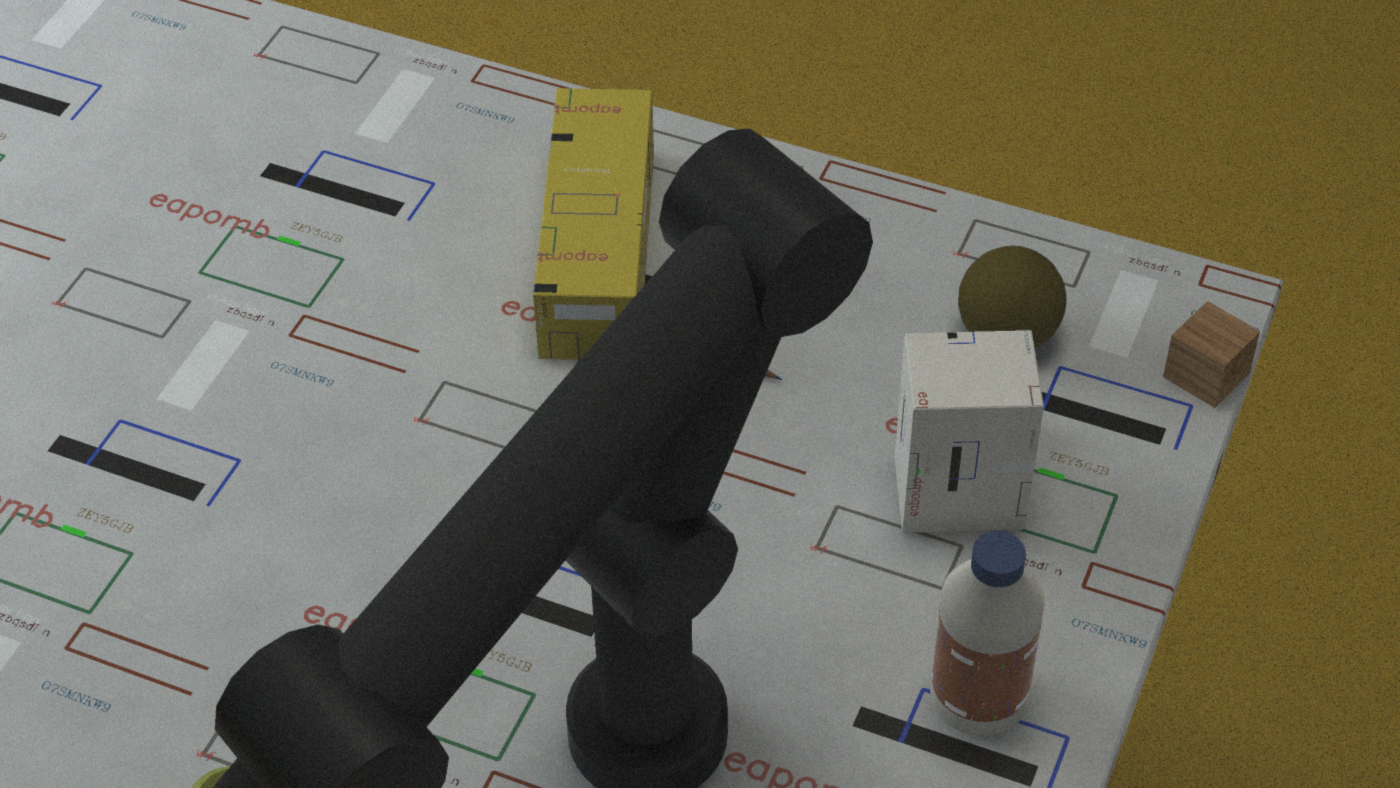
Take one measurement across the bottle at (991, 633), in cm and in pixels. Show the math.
Real size ≈ 5.7 cm
Opposite edges: (938, 627), (1038, 639)
Size in the image = √((1038 − 938)² + (639 − 627)²) = 101 px
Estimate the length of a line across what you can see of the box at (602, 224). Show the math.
Real size ≈ 7.3 cm
Opposite edges: (542, 220), (648, 228)
Size in the image = √((648 − 542)² + (228 − 220)²) = 106 px
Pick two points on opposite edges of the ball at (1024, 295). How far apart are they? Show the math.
Real size ≈ 7.0 cm
Opposite edges: (962, 280), (1065, 305)
Size in the image = √((1065 − 962)² + (305 − 280)²) = 106 px
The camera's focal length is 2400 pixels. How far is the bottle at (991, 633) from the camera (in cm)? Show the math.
Depth = focal length × real size / size in the image = 2400 × 5.7 / 101 = 135.4 cm
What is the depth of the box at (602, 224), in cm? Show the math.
Depth = focal length × real size / size in the image = 2400 × 7.3 / 106 = 165.3 cm
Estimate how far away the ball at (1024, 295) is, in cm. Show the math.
Depth = focal length × real size / size in the image = 2400 × 7.0 / 106 = 158.5 cm
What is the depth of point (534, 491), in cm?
109.6
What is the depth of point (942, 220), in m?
1.720
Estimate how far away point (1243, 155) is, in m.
2.869
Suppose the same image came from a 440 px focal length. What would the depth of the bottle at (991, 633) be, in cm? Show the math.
Depth = focal length × real size / size in the image = 440 × 5.7 / 101 = 24.8 cm
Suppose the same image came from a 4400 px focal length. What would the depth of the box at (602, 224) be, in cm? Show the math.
Depth = focal length × real size / size in the image = 4400 × 7.3 / 106 = 303.0 cm
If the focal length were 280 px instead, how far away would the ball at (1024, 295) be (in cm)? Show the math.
Depth = focal length × real size / size in the image = 280 × 7.0 / 106 = 18.5 cm
